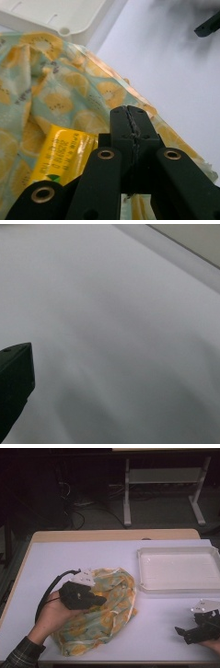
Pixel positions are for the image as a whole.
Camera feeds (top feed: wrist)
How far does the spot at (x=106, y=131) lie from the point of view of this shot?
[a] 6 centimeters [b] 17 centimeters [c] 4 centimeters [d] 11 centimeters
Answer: b
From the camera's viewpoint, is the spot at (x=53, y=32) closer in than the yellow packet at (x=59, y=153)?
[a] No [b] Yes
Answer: a
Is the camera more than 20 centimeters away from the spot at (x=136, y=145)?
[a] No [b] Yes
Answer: a
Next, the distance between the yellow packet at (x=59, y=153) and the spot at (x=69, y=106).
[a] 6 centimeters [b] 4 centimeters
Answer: a
